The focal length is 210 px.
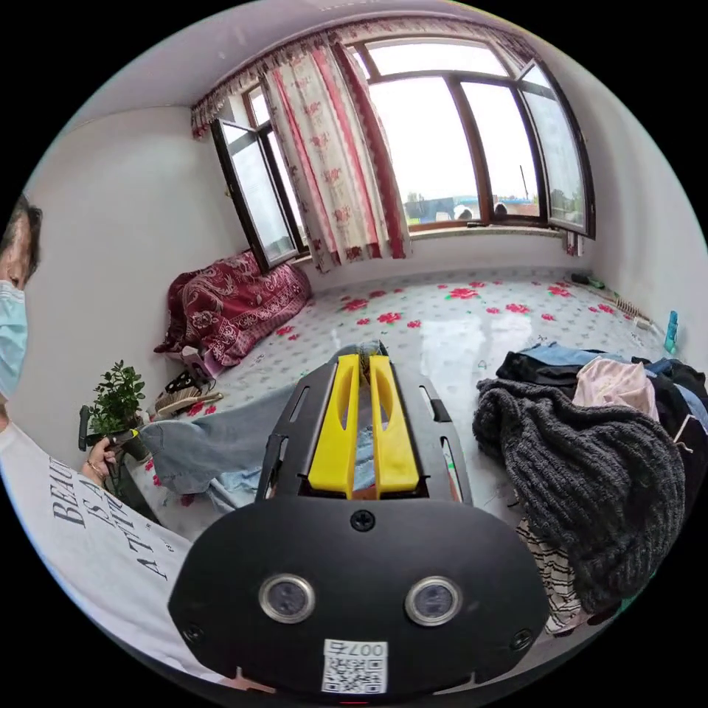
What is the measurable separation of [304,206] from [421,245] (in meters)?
0.93

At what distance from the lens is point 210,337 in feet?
3.55

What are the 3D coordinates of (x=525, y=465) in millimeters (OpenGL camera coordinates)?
(326, -199, -285)

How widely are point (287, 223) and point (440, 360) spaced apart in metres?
1.82

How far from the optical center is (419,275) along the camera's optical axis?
1.50m

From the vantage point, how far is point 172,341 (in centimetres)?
110.6

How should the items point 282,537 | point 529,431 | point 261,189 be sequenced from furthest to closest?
point 261,189 → point 529,431 → point 282,537

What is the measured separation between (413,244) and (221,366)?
5.170ft

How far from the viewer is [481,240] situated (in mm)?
1216

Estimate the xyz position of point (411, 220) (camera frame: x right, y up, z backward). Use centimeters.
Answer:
(46.8, 117.8, -146.3)

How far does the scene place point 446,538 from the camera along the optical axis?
38 mm

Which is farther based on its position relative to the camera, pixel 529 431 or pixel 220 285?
pixel 220 285

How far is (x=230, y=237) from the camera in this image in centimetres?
150.8

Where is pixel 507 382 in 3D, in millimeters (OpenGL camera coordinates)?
(420, -57, -477)

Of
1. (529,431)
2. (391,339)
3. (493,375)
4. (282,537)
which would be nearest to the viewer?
(282,537)

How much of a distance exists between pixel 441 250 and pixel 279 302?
1309 millimetres

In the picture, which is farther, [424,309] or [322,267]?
[322,267]

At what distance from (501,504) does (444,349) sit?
606mm

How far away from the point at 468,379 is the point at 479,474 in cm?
33.7

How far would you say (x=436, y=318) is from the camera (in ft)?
3.33

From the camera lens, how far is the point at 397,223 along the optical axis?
1241 mm

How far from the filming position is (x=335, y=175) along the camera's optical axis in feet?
3.73
